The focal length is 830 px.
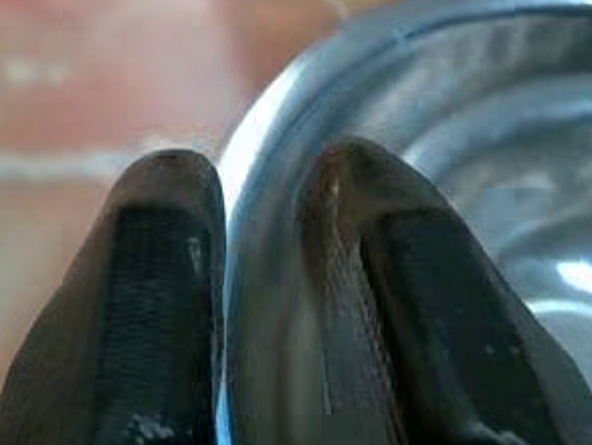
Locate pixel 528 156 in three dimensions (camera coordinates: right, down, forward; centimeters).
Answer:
(4.6, -1.3, 16.8)

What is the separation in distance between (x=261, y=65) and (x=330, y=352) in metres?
0.139

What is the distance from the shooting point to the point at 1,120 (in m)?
0.197

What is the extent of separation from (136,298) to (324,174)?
41mm

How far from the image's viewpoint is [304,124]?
0.152 meters

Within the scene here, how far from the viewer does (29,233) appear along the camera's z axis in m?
0.185

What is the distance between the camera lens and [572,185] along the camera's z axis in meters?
0.172

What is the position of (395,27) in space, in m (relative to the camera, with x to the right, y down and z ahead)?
(0.019, -0.037, 0.156)

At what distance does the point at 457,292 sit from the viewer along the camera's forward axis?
0.071 metres

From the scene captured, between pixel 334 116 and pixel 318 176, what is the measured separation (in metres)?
0.051

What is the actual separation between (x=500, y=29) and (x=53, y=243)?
0.107 meters

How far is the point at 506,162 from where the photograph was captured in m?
0.167

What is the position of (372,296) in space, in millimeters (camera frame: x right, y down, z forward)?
(6, 6, 72)

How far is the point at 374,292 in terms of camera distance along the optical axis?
0.237 feet

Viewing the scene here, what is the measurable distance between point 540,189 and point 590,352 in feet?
0.108

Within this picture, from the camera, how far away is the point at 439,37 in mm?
157

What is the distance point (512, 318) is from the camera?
0.071m

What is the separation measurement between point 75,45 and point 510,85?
11.3cm
